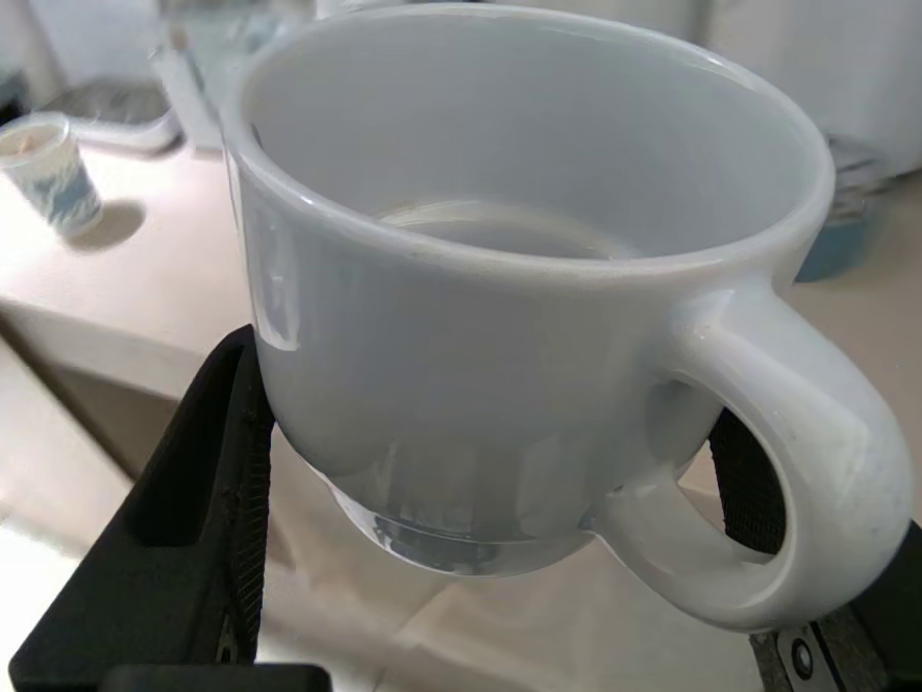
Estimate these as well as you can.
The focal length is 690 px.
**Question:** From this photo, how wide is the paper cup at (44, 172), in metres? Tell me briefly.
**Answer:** Approximately 0.067 m.

